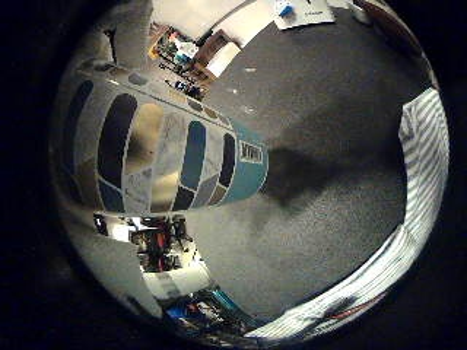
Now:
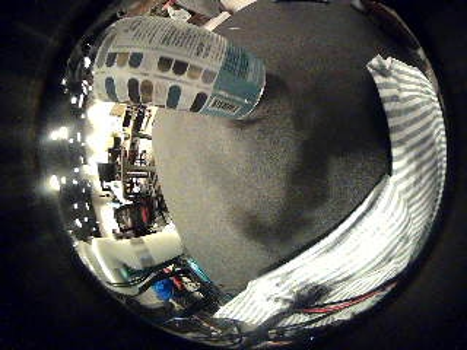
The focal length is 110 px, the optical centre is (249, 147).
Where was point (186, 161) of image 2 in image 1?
[220, 217]
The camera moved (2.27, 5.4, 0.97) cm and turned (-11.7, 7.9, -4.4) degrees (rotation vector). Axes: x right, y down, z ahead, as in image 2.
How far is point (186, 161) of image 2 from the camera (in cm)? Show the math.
Same point in image 1: (220, 217)
Lens distortion: too large to triangulate
Depth by eye ≈ 15.7 cm
